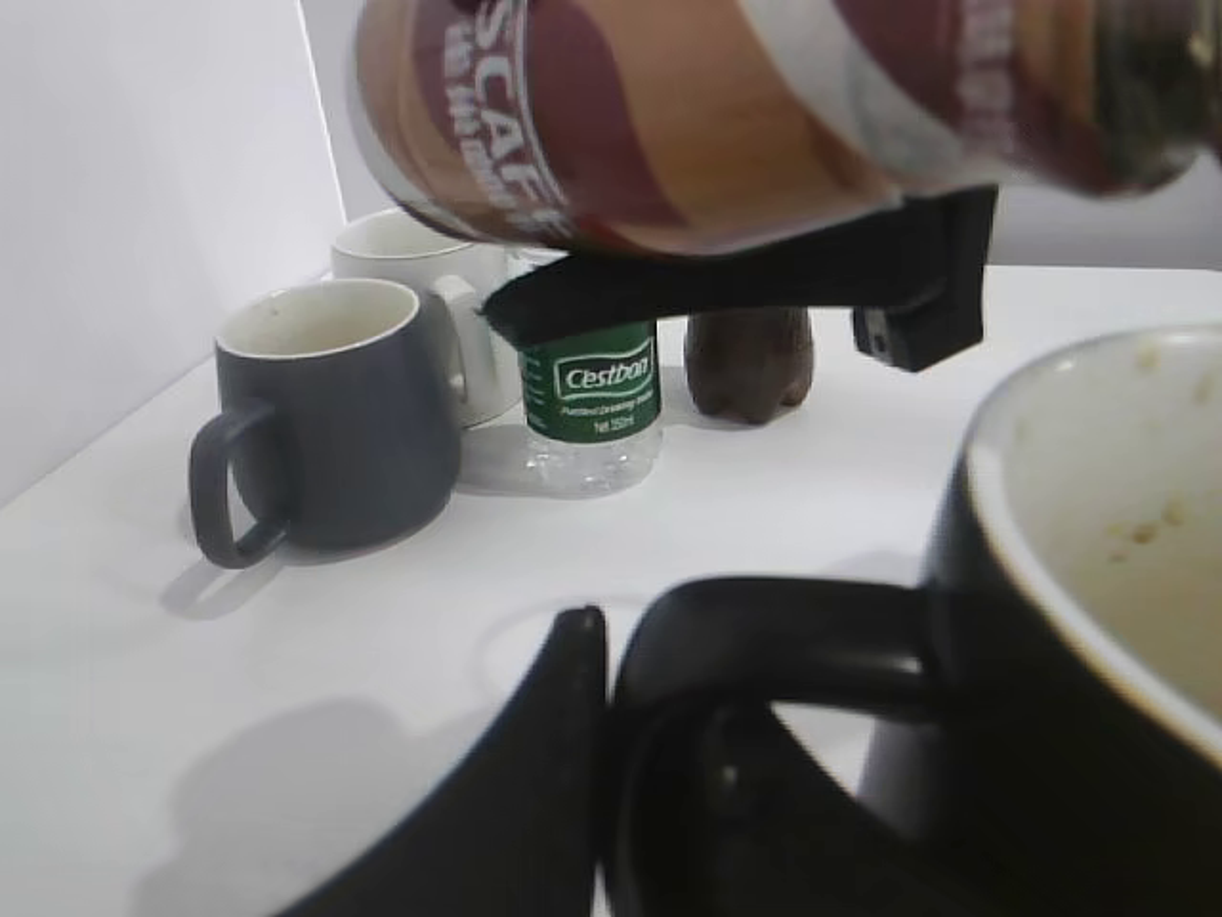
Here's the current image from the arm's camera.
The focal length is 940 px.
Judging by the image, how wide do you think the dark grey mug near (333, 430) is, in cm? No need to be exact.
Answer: Approximately 10 cm.
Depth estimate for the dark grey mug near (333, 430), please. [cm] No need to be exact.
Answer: Approximately 34 cm.
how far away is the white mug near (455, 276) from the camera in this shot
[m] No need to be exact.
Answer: Approximately 0.41 m.
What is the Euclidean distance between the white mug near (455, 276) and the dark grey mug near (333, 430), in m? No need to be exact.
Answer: Approximately 0.10 m.
